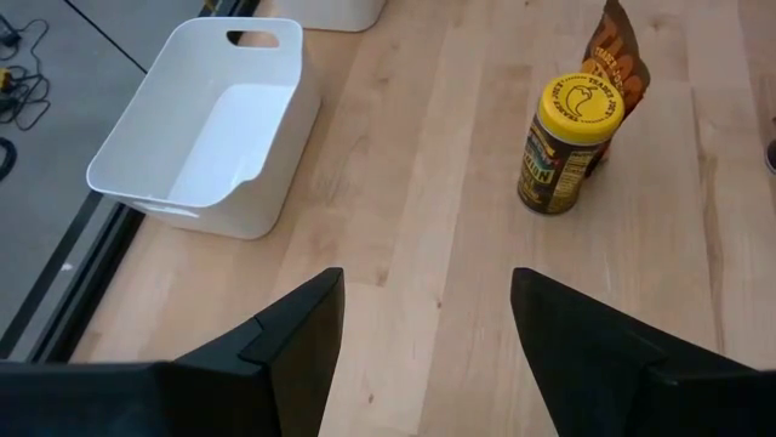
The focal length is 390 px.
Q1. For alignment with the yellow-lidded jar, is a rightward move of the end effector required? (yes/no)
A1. yes

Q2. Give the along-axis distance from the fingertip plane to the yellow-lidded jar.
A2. 14.1 cm along the approach axis.

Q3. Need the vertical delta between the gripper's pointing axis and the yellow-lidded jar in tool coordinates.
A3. 3.4 cm up in the tool frame.

